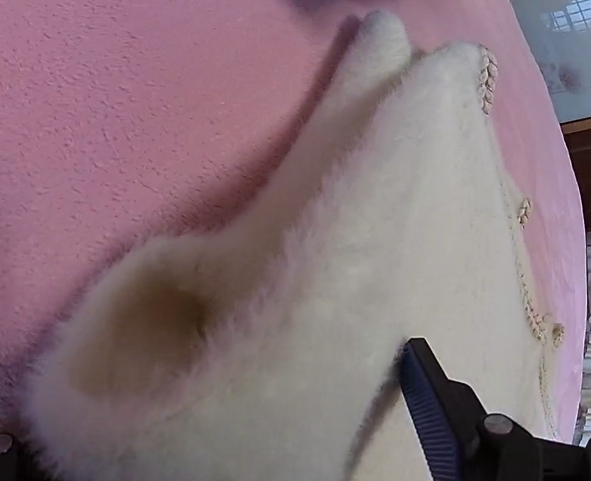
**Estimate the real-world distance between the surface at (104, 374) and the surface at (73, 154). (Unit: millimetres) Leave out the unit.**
57

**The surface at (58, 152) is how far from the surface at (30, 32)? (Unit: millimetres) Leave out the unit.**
39

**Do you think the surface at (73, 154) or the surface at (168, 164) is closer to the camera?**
surface at (73, 154)

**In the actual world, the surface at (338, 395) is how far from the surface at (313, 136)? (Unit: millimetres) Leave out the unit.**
94

